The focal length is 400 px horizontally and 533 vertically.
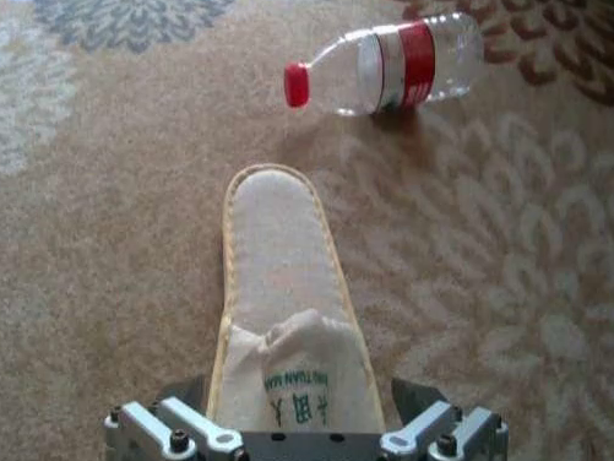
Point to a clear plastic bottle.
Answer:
(390, 66)

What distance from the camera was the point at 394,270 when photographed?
31.6 centimetres

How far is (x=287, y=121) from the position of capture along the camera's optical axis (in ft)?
1.367

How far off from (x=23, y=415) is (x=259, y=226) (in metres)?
0.179

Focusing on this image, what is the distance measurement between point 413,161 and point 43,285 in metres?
0.328

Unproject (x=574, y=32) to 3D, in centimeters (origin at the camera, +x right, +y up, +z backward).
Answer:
(35.8, 19.9, -57.1)

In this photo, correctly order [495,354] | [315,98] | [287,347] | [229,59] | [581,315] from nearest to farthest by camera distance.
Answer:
[287,347] → [495,354] → [581,315] → [315,98] → [229,59]

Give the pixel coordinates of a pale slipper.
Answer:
(292, 312)

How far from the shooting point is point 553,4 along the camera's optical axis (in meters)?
0.620

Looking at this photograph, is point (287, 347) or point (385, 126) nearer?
point (287, 347)

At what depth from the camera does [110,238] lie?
31.3 cm

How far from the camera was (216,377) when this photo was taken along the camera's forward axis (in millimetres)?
236

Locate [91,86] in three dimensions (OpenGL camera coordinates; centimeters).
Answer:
(-23.9, 12.0, -43.1)

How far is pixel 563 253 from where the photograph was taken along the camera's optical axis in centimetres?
33.9

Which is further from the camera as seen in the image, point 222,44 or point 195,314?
point 222,44

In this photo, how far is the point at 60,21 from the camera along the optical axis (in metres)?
0.510

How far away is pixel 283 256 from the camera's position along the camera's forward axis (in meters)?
0.290

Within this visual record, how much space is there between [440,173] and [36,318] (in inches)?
13.74

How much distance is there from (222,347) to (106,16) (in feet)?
1.448
